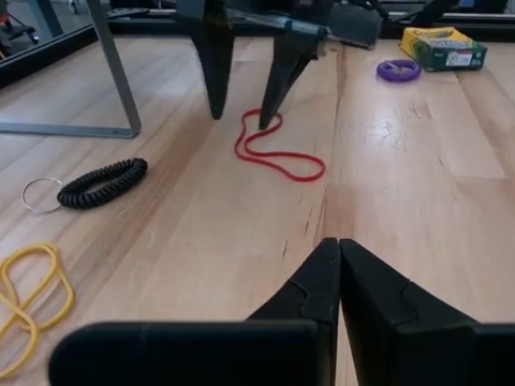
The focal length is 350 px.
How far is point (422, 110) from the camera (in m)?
0.343
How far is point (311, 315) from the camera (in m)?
0.061
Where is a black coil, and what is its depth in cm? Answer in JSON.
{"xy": [123, 175], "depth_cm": 24.8}
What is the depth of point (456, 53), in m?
0.414
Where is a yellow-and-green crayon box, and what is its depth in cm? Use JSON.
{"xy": [442, 49], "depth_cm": 41.3}
